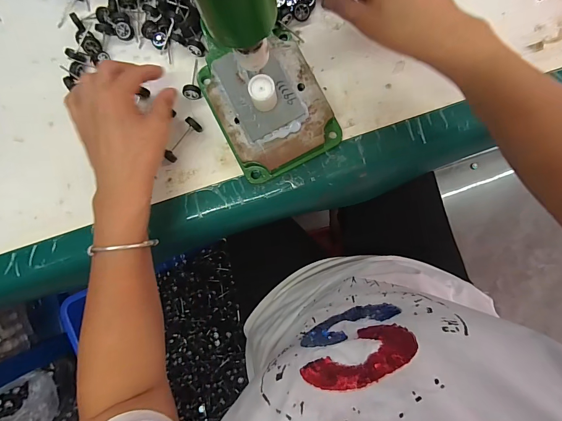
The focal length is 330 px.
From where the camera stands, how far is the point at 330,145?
373mm

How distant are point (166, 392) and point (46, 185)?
276mm

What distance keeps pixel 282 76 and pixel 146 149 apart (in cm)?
15.5

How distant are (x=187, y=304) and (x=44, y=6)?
746mm

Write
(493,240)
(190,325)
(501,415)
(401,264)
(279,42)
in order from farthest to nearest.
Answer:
(493,240) → (190,325) → (401,264) → (279,42) → (501,415)

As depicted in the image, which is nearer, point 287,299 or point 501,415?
point 501,415

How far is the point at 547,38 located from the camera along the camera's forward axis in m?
0.366

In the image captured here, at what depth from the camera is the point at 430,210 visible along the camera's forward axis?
0.576 meters

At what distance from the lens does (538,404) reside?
0.624 feet

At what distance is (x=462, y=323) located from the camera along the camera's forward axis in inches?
10.35

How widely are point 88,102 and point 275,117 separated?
17.3cm

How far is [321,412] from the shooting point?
23.5 centimetres

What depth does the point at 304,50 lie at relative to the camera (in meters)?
0.381

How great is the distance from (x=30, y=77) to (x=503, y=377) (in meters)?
0.559

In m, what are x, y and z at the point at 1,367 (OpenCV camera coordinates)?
(-0.651, 0.367, 0.773)

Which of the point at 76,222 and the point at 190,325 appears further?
the point at 190,325

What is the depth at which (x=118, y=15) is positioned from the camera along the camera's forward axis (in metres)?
0.386

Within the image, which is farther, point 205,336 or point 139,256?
point 205,336

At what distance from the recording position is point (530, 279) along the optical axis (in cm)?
107.0

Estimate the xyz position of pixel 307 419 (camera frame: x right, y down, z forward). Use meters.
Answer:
(0.019, 0.147, 0.233)

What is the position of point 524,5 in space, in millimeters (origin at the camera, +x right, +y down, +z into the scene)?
(271, -228, 369)

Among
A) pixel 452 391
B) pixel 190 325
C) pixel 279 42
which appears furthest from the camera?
pixel 190 325

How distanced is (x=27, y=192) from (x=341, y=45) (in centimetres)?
40.6
